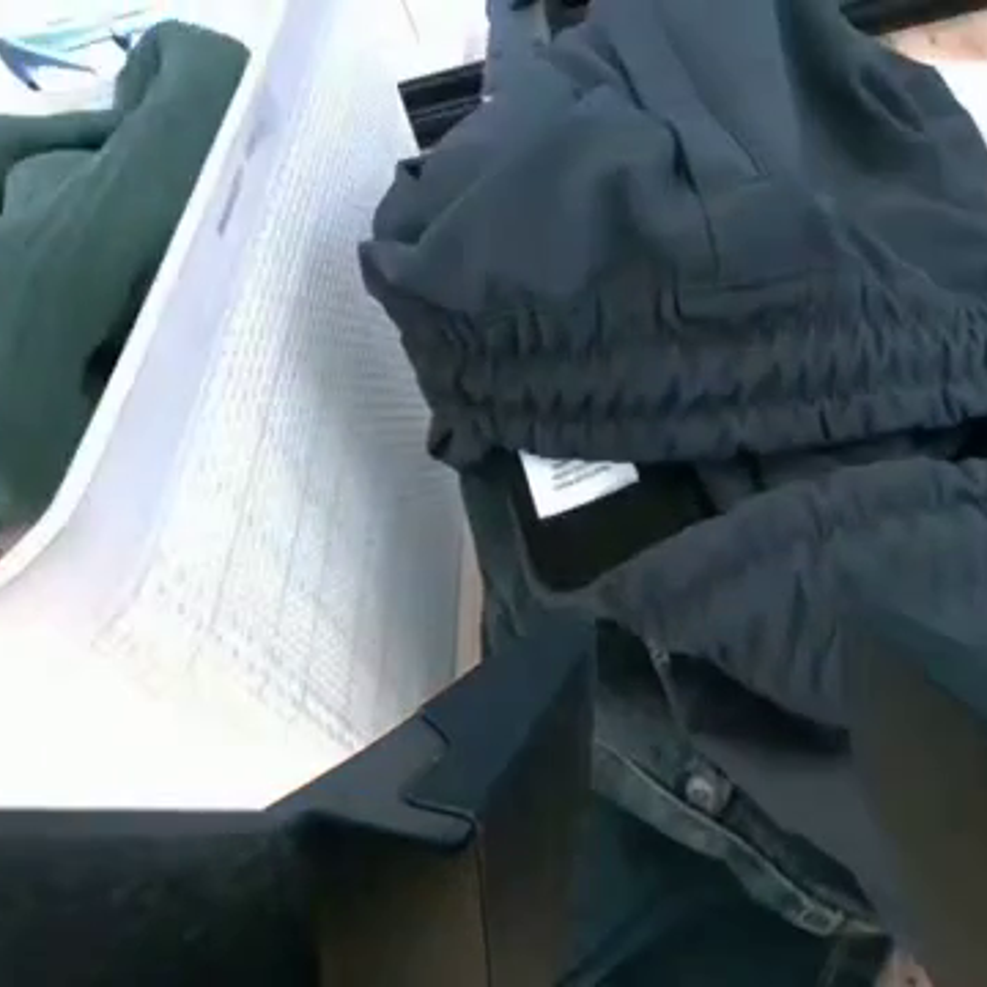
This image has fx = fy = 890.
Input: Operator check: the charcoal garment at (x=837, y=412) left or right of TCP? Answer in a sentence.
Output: Relative to my fingers, the charcoal garment at (x=837, y=412) is on my right.
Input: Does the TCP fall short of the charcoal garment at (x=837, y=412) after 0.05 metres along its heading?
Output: Yes.
